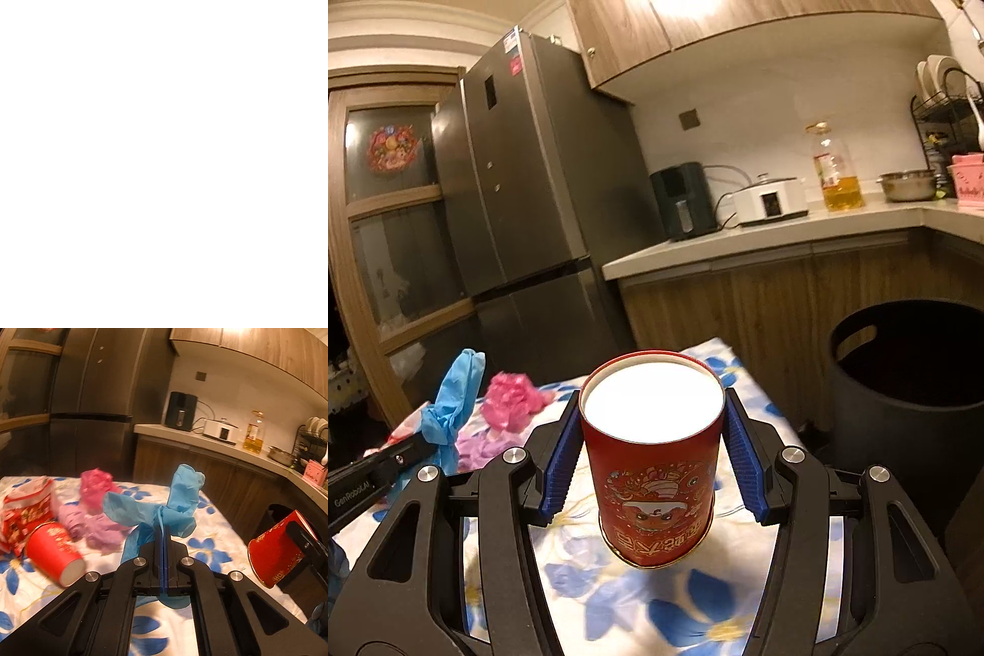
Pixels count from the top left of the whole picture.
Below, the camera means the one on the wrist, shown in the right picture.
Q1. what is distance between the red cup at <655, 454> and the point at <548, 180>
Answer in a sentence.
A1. It comes to 91.6 cm.

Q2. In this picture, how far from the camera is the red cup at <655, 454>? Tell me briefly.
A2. Roughly 9.0 cm.

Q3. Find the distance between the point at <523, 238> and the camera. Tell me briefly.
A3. 92.9 cm.

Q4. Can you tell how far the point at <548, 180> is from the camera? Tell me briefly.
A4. 80.3 cm, roughly.

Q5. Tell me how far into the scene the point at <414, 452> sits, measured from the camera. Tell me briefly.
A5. Roughly 13.5 cm.

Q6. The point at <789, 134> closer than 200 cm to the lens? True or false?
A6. True

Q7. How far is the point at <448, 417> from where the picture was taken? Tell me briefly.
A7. 16.7 cm or so.

